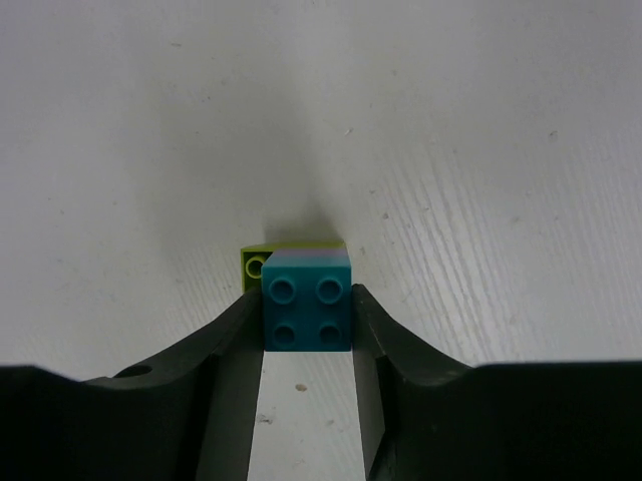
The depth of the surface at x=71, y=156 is 19.7 cm.
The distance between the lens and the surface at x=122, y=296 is 20.5 cm.
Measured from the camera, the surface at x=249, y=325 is 11.2 cm away.
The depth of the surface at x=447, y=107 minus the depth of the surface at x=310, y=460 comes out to -3.0 cm.
